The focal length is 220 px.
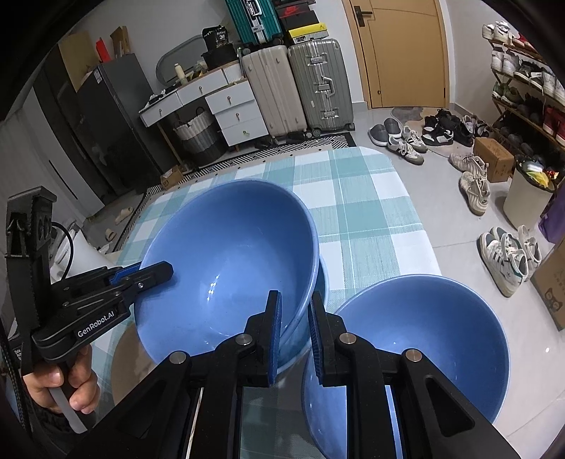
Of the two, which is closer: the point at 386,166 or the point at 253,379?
the point at 253,379

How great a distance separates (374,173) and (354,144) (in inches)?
47.61

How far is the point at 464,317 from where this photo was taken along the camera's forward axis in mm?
149

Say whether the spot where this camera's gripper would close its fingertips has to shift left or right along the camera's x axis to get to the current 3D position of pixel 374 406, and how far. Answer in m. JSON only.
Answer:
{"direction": "right", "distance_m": 0.021}

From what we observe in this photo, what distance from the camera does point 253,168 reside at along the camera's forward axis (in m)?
0.546

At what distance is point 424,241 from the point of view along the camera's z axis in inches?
11.48

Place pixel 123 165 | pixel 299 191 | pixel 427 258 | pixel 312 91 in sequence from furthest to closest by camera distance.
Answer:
pixel 123 165, pixel 312 91, pixel 299 191, pixel 427 258

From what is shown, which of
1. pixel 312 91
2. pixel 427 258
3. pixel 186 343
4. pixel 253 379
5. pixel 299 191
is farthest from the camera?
pixel 312 91

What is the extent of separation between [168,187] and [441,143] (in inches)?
94.50

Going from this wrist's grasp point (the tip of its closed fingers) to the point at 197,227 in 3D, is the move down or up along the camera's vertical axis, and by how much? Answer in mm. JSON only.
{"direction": "up", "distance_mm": 54}

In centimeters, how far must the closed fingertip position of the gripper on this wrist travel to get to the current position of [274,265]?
8.2

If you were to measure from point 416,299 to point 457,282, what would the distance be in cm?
4.4

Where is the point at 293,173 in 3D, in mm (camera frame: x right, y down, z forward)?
(2, -162, 484)

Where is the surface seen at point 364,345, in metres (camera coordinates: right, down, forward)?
(0.027, 0.038, 0.071)

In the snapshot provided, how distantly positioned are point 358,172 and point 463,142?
149.9 cm

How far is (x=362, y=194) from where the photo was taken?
38.9 cm

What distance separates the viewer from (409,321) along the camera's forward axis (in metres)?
0.191

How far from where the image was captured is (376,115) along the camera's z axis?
1706 millimetres

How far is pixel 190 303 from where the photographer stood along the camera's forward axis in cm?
20.5

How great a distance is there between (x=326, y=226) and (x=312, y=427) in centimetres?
29.9

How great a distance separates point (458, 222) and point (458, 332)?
3.080ft

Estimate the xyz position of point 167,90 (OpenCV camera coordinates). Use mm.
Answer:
(-1142, -1382, 1336)

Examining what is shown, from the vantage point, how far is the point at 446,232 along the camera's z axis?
2.679 ft

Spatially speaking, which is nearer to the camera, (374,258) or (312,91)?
(374,258)

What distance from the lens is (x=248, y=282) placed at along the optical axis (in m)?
0.217

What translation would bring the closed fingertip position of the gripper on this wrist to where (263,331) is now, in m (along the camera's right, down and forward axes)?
(-0.013, 0.000, -0.046)

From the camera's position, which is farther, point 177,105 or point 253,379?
point 177,105
